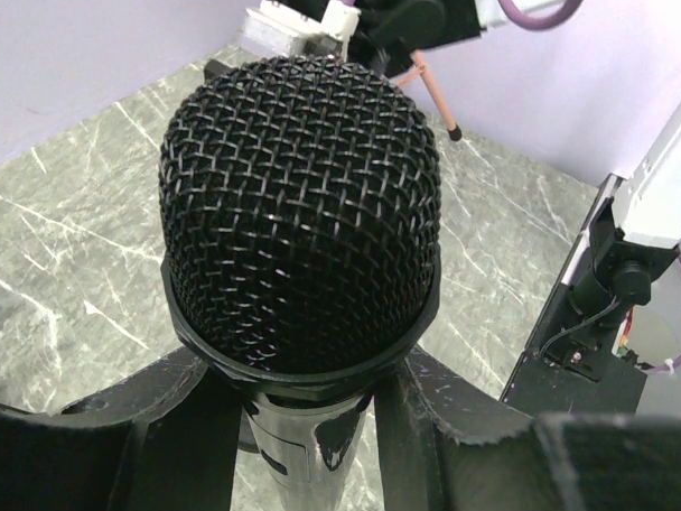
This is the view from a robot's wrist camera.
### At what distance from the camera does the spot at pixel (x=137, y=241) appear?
59 centimetres.

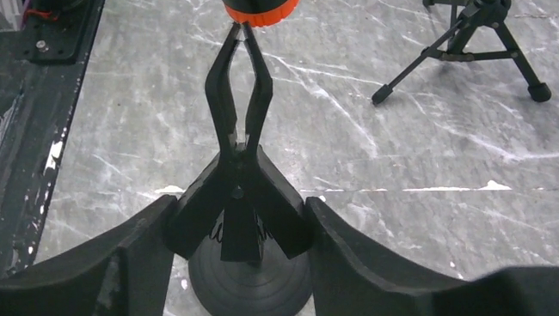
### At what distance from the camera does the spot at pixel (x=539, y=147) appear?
38 centimetres.

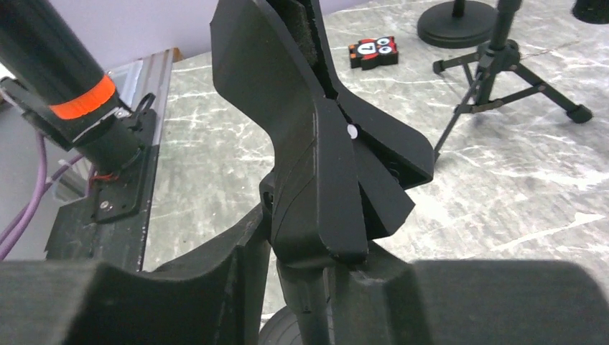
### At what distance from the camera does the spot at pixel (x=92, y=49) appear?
59 centimetres.

